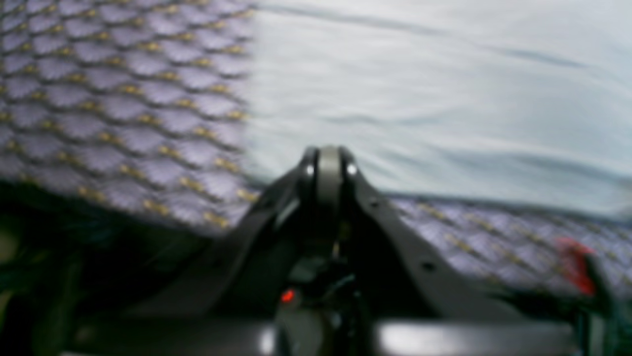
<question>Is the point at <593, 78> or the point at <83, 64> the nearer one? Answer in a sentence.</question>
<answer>The point at <83, 64> is nearer the lens.</answer>
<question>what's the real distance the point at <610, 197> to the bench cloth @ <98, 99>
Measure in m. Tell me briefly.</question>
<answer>Just about 0.439m.</answer>
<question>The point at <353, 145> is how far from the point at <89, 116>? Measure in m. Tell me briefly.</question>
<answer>roughly 0.190m</answer>
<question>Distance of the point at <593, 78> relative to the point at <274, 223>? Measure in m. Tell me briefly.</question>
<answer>0.394m or so.</answer>
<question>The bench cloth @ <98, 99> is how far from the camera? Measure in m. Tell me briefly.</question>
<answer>Approximately 0.190m.</answer>
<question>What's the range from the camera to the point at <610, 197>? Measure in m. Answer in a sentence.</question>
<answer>I'd estimate 0.245m.</answer>
